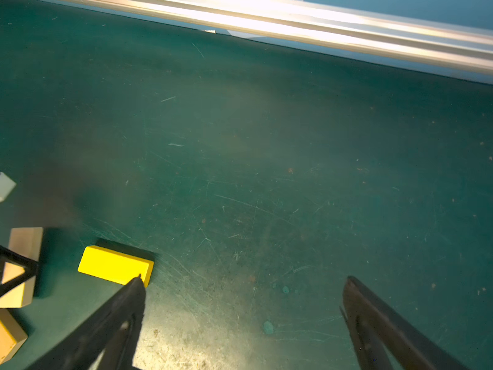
Tell me the sideways offset of the yellow block at (105, 264) relative to the end effector.
left: 17.6 cm
Is the yellow block at (105, 264) beyond where the jaws end up after a 6.3 cm advance along their pointing direction?
yes
